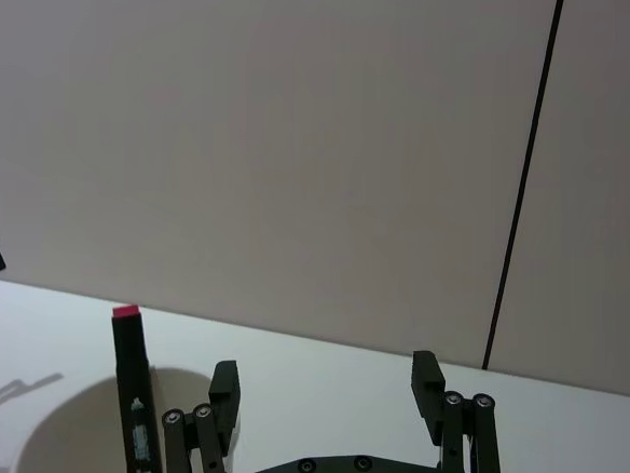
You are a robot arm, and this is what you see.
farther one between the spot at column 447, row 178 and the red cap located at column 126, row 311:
spot at column 447, row 178
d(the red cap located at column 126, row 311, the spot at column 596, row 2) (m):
0.324
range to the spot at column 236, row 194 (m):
0.397
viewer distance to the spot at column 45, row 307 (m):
0.480
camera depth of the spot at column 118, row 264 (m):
0.480
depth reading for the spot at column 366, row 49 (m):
0.311
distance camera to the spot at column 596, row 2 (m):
0.260
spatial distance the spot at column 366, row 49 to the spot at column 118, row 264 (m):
0.353
